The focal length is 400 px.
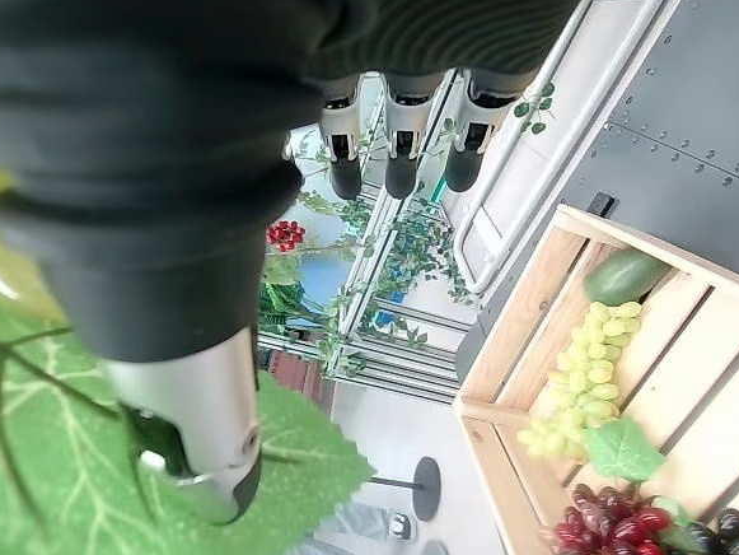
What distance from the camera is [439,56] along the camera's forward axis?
82mm

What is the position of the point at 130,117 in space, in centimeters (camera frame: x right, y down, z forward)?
(-2.7, -1.8, 4.5)

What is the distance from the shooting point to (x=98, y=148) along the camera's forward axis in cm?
4.6

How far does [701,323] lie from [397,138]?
36.8cm

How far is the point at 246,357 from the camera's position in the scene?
73 mm

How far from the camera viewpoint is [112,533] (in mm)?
100

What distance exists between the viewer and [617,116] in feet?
2.021

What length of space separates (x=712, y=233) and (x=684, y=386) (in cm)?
16.0

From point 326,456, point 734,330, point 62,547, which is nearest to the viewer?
point 62,547

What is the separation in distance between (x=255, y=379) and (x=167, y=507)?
60 millimetres

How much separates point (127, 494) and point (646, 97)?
2.344 feet

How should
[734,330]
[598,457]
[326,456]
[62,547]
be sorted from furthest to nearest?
[598,457] → [734,330] → [326,456] → [62,547]

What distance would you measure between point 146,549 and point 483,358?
0.497 m

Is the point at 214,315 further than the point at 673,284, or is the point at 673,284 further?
the point at 673,284

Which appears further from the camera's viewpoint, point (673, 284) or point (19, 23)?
point (673, 284)

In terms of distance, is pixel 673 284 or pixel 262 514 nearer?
pixel 262 514

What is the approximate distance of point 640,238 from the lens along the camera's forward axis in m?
0.364

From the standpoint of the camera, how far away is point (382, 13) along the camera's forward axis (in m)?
0.066

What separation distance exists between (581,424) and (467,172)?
0.367 metres

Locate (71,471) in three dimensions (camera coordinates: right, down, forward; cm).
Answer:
(-8.0, 5.2, 10.2)

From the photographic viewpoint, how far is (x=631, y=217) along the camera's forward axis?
52.6 centimetres

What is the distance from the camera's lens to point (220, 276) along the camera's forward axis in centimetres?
6.0

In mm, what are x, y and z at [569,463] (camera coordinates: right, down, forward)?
(225, 212, 464)
